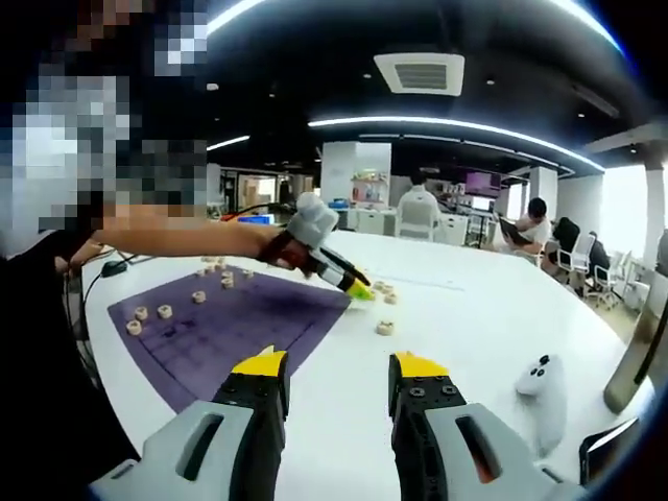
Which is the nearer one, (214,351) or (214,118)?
(214,351)

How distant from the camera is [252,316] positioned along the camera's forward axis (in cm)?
32.7

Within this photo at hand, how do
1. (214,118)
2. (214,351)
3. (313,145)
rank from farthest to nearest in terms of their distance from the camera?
(313,145) → (214,118) → (214,351)

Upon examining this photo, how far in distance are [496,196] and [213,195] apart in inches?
224.60

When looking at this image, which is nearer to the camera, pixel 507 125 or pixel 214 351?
pixel 214 351

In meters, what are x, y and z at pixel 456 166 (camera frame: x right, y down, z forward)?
(3.071, -2.258, 4.906)

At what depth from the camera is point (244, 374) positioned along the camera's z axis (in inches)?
3.15

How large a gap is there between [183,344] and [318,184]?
206.73 inches

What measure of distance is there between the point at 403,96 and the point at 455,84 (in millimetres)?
964

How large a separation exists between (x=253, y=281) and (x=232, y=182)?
205.68 inches

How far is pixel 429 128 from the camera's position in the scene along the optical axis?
153.13 inches

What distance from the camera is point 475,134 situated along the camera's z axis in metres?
3.535

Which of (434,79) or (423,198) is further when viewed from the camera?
(423,198)

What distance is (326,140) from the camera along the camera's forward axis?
502.3 cm

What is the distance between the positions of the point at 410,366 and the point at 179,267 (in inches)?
25.23

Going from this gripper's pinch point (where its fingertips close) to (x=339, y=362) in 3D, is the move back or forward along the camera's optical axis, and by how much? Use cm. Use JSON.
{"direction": "forward", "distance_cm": 11.8}

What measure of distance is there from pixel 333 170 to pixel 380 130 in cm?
149.3

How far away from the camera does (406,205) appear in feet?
8.784

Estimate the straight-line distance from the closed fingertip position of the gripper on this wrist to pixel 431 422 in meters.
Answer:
0.081

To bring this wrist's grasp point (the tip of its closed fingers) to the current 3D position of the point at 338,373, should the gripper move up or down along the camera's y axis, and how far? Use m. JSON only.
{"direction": "down", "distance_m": 0.084}

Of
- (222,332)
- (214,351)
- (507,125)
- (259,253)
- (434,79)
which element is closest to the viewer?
(214,351)

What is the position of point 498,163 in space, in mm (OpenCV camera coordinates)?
(4375, -2454, 4554)

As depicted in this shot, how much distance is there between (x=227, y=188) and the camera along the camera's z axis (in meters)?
4.716

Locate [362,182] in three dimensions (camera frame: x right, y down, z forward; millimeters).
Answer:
(432, -1341, 4059)

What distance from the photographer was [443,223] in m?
2.764

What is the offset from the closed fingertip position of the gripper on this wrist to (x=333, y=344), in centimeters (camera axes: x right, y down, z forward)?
(-2.0, 7.1, 15.3)

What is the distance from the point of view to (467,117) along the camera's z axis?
2693 millimetres
